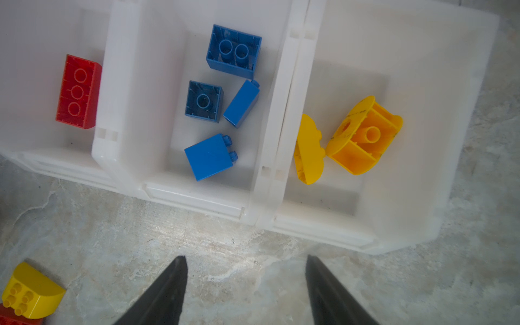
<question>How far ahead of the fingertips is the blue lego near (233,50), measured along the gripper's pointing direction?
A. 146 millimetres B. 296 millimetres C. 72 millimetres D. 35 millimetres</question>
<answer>A</answer>
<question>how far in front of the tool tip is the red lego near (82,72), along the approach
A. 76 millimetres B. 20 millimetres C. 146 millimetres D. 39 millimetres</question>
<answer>C</answer>
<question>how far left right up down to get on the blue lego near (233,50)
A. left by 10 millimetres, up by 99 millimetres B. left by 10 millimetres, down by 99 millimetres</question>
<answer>A</answer>
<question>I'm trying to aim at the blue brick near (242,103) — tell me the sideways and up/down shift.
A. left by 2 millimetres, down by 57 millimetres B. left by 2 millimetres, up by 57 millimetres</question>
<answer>B</answer>
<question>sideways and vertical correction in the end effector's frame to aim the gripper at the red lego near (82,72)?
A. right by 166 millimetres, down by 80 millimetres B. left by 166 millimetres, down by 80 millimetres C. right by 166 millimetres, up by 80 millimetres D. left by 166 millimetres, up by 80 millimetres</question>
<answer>D</answer>
